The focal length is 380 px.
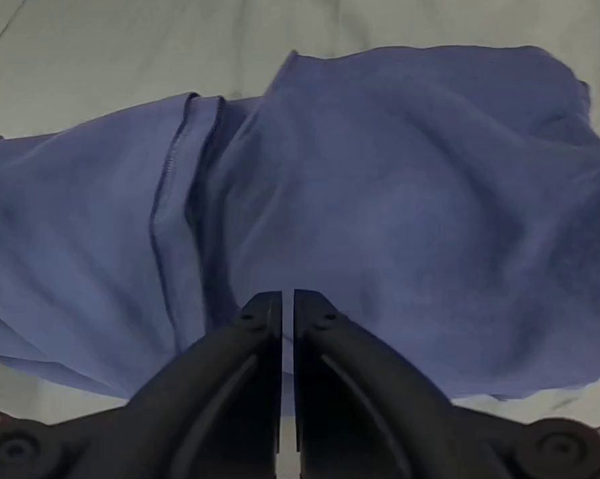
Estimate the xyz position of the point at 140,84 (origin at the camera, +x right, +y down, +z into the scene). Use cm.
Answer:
(-12.5, -11.6, 26.0)

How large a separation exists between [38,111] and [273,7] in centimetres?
23.6

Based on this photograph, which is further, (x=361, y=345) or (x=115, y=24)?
(x=115, y=24)

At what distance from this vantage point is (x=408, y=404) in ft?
0.222

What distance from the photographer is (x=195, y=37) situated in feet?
0.866

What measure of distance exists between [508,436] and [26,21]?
59.5 cm

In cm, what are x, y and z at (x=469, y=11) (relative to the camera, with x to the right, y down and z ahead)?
(12.4, -15.3, 21.8)

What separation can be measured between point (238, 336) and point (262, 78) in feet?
0.635

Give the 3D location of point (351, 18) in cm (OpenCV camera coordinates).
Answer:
(3.9, -15.4, 23.6)

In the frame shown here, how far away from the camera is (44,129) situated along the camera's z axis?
0.272m

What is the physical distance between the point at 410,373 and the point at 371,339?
14 millimetres

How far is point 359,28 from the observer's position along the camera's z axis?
232 millimetres

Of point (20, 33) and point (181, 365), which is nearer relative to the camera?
point (181, 365)

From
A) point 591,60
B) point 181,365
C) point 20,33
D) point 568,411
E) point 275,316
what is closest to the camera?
point 181,365

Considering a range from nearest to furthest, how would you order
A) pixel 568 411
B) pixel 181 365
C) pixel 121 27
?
pixel 181 365 < pixel 568 411 < pixel 121 27

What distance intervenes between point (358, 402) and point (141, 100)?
0.260 m

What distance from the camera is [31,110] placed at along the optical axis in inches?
11.27

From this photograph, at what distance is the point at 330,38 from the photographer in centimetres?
23.5

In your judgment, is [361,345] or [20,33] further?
[20,33]

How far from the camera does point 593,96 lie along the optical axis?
18.1cm

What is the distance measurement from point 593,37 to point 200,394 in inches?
11.99

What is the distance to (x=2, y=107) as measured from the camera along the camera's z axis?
304 millimetres

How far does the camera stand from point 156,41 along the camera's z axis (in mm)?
275
